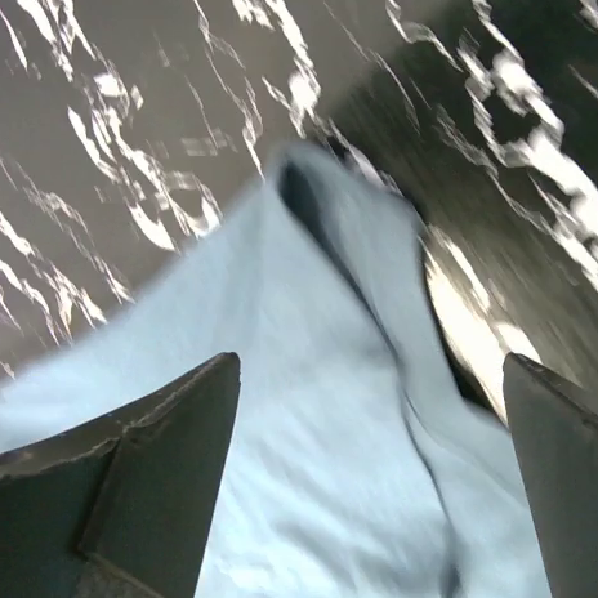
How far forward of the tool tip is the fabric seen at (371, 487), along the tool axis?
The fabric seen at (371, 487): 21 mm.

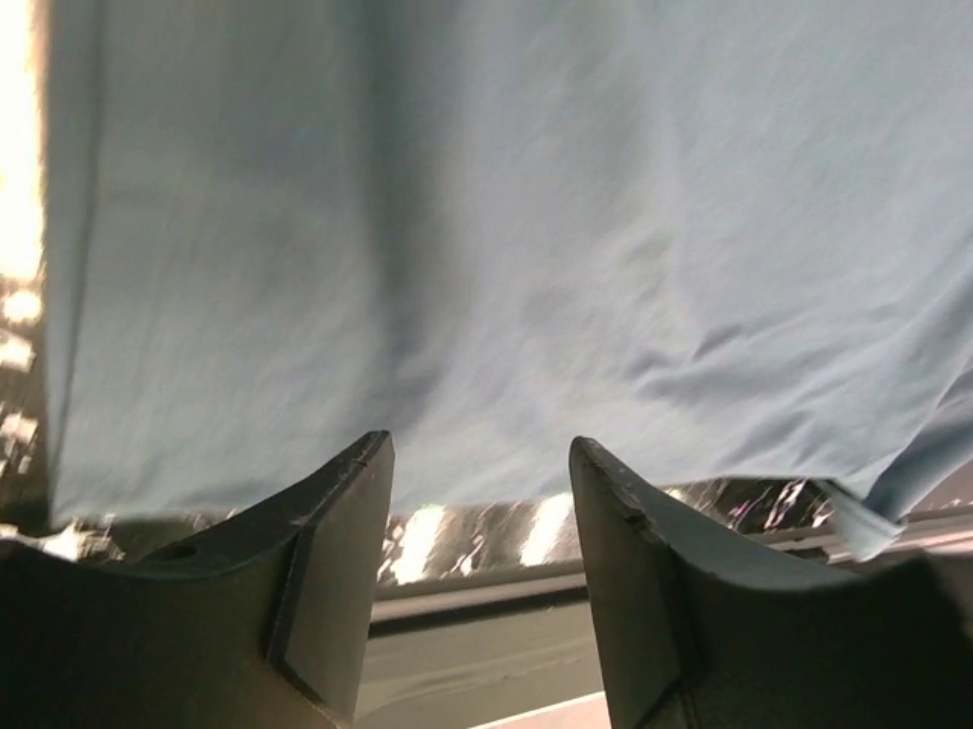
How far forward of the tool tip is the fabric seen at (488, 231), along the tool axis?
The fabric seen at (488, 231): 77 mm.

